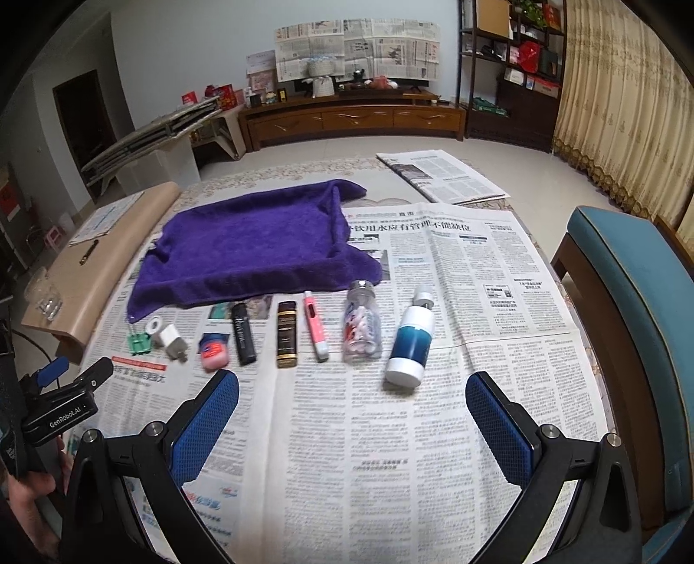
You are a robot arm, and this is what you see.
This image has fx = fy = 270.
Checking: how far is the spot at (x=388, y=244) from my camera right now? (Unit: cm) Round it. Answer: The spot at (x=388, y=244) lies at roughly 38 cm from the camera.
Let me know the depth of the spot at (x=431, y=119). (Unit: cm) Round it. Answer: From the lens, the spot at (x=431, y=119) is about 173 cm away.
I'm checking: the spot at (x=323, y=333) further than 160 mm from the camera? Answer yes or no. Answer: yes
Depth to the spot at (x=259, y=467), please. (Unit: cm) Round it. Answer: The distance between the lens and the spot at (x=259, y=467) is 20 cm.
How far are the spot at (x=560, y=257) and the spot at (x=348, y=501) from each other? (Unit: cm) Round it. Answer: The segment joining the spot at (x=560, y=257) and the spot at (x=348, y=501) has a length of 95 cm.
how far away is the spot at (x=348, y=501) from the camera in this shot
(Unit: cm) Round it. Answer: The spot at (x=348, y=501) is at a depth of 18 cm.
